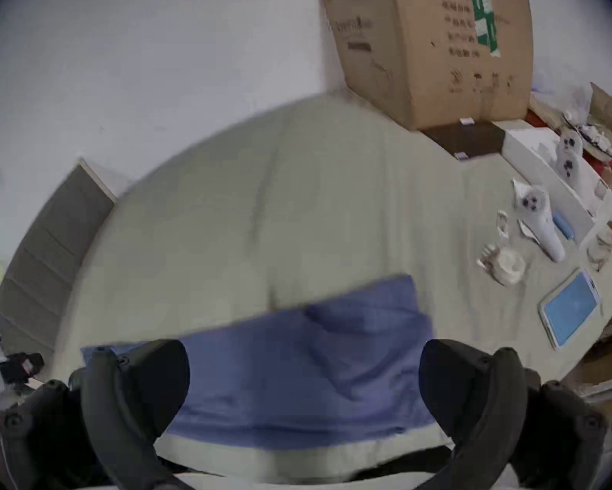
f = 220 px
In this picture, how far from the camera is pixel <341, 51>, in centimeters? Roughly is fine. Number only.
68

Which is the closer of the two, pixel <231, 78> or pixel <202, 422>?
pixel <202, 422>

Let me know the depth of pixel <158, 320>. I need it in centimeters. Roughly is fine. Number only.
36

